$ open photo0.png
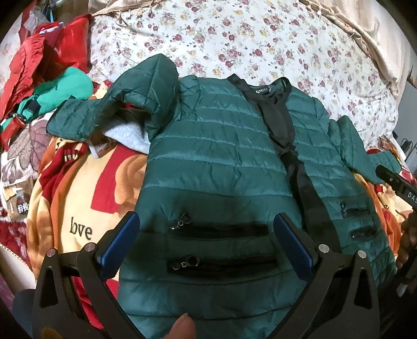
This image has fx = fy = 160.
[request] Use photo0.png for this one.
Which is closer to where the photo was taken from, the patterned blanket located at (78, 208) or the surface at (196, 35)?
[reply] patterned blanket located at (78, 208)
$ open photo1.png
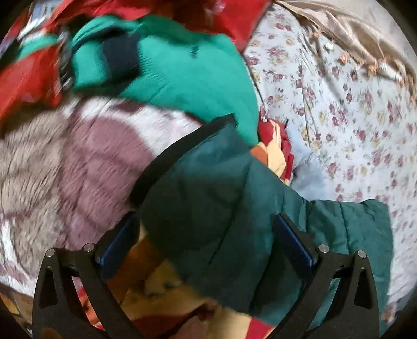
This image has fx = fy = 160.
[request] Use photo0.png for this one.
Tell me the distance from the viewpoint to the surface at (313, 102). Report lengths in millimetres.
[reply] 363
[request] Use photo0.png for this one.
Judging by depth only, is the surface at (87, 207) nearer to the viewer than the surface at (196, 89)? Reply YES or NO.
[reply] YES
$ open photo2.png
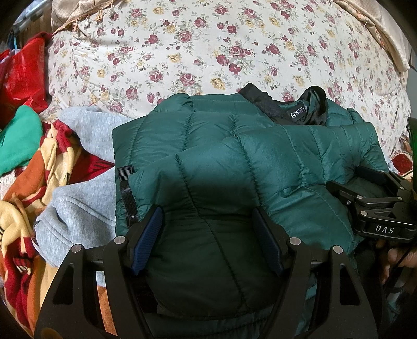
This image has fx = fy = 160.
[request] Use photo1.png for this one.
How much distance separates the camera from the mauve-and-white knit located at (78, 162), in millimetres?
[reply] 73
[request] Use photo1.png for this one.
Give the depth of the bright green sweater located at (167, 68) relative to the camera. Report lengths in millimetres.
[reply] 112
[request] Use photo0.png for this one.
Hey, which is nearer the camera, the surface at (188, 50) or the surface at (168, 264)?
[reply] surface at (168, 264)
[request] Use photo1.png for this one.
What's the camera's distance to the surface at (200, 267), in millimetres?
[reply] 82
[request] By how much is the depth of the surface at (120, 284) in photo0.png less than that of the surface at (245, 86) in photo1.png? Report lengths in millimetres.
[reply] 85
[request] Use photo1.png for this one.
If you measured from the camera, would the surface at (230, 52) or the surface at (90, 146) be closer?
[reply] surface at (90, 146)
